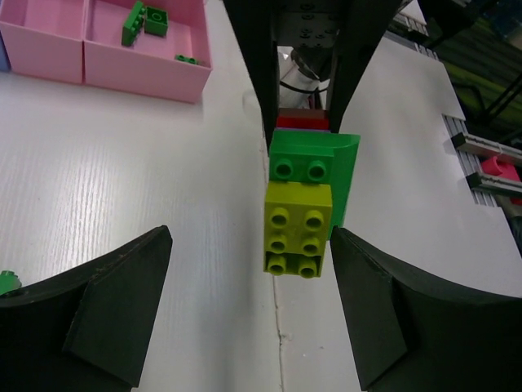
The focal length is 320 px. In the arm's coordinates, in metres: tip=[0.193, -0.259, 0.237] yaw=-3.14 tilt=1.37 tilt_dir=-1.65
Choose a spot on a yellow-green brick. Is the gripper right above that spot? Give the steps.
Yellow-green brick: at (298, 207)
Going straight down, the gripper lands at: (173, 308)
Gap right in the image ≈ 0.019 m
Gap up in the image ≈ 0.011 m
Image right, in the arm's axes = (cos(yaw), sin(yaw)) = (cos(-3.14), sin(-3.14)) = (-1.000, -0.002)
Image up, in the arm's axes = (-sin(yaw), cos(yaw)) = (0.002, -1.000)
Move = gap right * image right + gap up * image up = 0.019 * (-1.000, -0.002) + 0.011 * (0.002, -1.000) = (-0.019, -0.011) m
Goal = tip + move = (0.193, -0.259) + (-0.019, -0.011) = (0.174, -0.270) m
Length of the move = sqrt((-0.019)^2 + (-0.011)^2) = 0.022 m
Lined up (within 0.02 m)? 0.022 >= 0.02, so no
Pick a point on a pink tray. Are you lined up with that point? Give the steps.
Pink tray: at (145, 69)
Going straight down, the gripper lands at: (173, 308)
Gap right in the image ≈ -0.076 m
Gap up in the image ≈ 0.270 m
Image right, in the arm's axes = (cos(yaw), sin(yaw)) = (cos(-3.14), sin(-3.14)) = (-1.000, -0.002)
Image up, in the arm's axes = (-sin(yaw), cos(yaw)) = (0.002, -1.000)
Move = gap right * image right + gap up * image up = -0.076 * (-1.000, -0.002) + 0.270 * (0.002, -1.000) = (0.077, -0.270) m
Goal = tip + move = (0.193, -0.259) + (0.077, -0.270) = (0.270, -0.529) m
Length of the move = sqrt(0.077^2 + (-0.270)^2) = 0.281 m
Lined up (within 0.02 m)? 0.281 >= 0.02, so no
